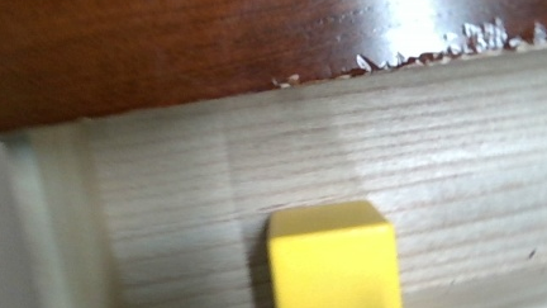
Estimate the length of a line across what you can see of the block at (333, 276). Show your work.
Real span ≈ 5.0 cm
Edges: (272, 285), (399, 268)
Span in pixels = √((399 - 272)² + (285 - 268)²) = 128 px
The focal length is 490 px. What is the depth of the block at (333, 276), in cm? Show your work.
Depth = focal length · real span / span in pixels = 490 · 5.0 / 128 = 19.1 cm
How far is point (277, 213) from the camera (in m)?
0.226
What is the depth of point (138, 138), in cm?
22.1
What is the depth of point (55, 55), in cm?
13.7
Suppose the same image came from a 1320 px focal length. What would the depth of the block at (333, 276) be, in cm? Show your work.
Depth = focal length · real span / span in pixels = 1320 · 5.0 / 128 = 51.6 cm
